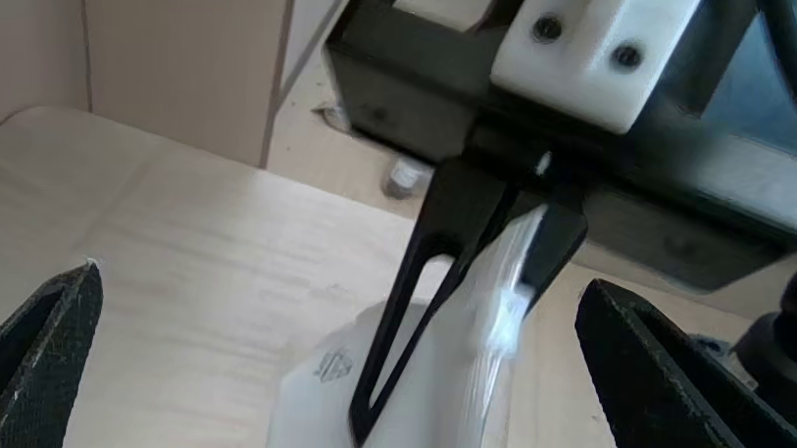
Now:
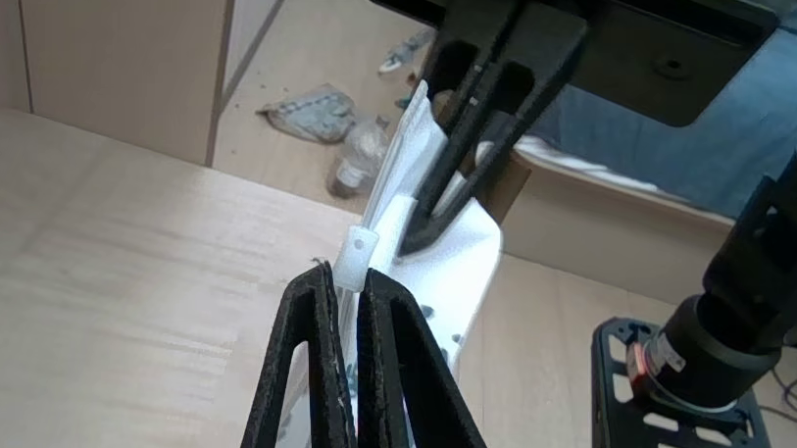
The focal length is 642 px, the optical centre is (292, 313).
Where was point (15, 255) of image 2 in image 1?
[70, 253]
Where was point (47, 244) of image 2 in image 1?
[101, 243]
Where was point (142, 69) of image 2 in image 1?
[200, 70]
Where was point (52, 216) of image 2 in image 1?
[107, 215]
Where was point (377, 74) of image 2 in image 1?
hidden
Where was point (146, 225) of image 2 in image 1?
[199, 227]
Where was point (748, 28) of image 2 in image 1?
moved
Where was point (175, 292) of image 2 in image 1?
[226, 295]
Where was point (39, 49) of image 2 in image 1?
[100, 49]
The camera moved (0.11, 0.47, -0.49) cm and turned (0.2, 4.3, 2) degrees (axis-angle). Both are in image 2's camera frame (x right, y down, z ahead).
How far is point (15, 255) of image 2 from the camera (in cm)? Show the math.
Match in image 1: (70, 253)
Lens distortion: small
With the camera's turn undone = (70, 253) rotated by (-0.2, -4.3, -2) degrees = (13, 262)
Parallax in y = 262 - 255 = 7 px, too small to triangulate
Depth by eye ≈ 34.2 cm
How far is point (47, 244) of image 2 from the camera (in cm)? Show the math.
Match in image 1: (101, 243)
Lens distortion: small
With the camera's turn undone = (101, 243) rotated by (-0.2, -4.3, -2) degrees = (45, 251)
Parallax in y = 251 - 244 = 7 px, too small to triangulate
Depth by eye ≈ 35.1 cm
